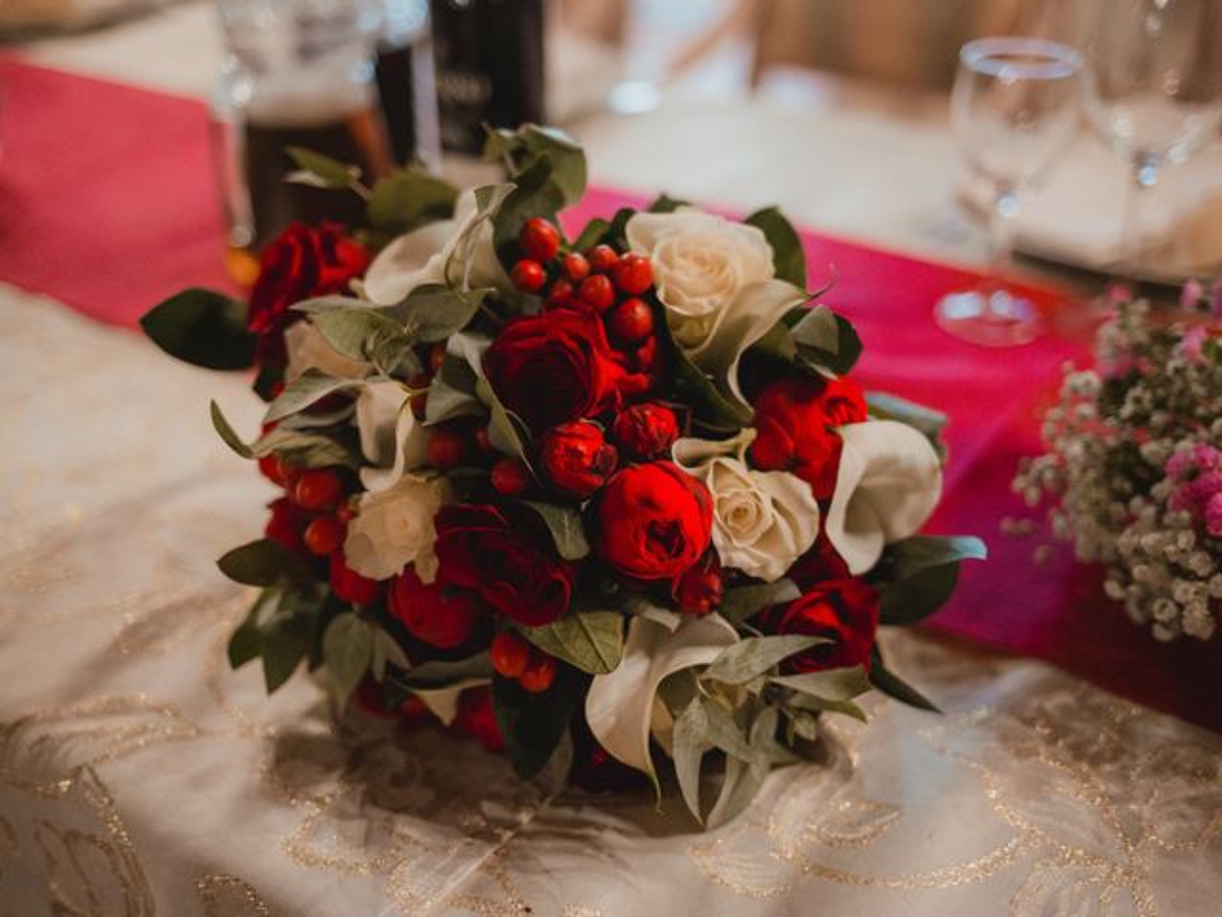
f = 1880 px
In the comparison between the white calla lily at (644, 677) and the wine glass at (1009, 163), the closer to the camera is the white calla lily.
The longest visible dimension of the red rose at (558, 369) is 2 inches.
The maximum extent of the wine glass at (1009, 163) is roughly 6 inches.
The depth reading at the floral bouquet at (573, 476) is 25 inches.
